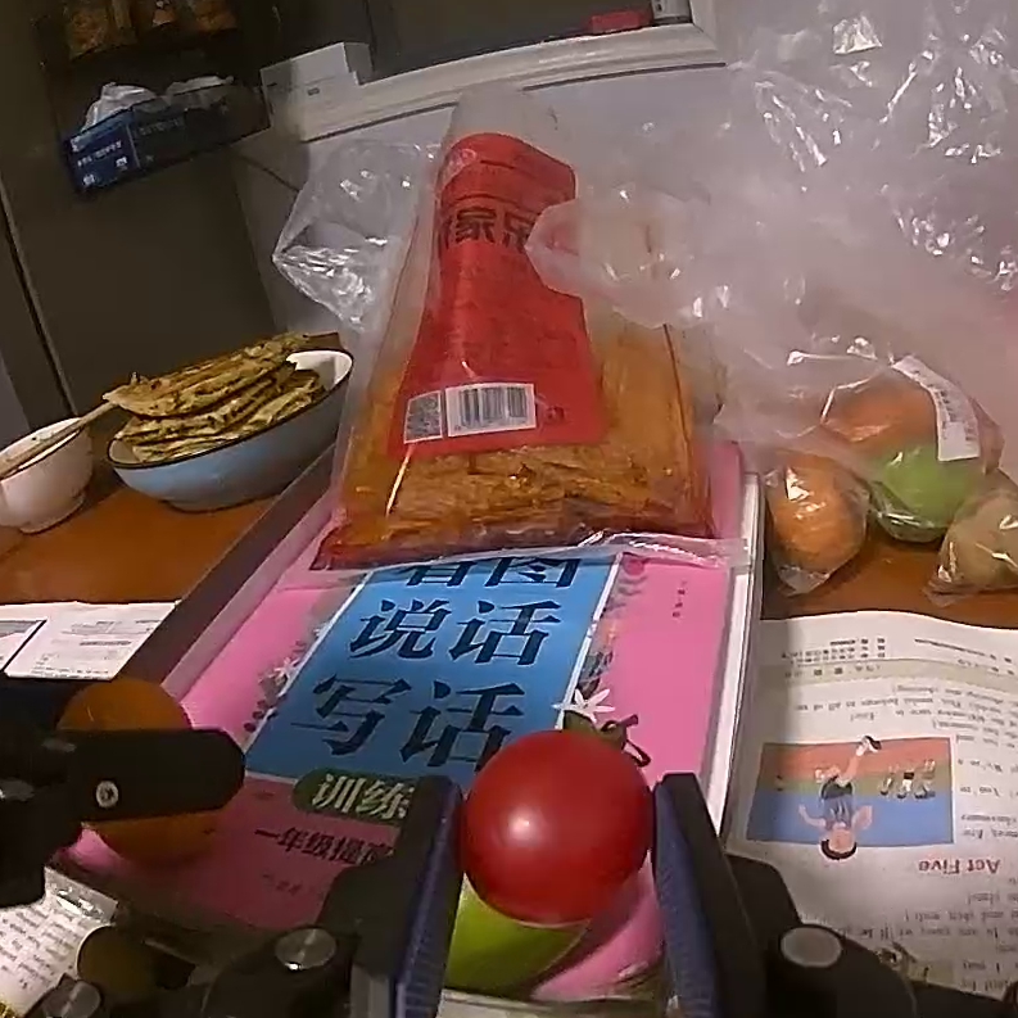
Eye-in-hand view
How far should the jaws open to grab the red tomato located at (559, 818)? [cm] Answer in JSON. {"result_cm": 2.9}
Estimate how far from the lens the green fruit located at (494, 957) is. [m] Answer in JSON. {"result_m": 0.161}
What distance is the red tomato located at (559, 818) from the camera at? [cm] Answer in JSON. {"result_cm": 10.5}
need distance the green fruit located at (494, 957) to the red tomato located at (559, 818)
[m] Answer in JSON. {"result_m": 0.077}
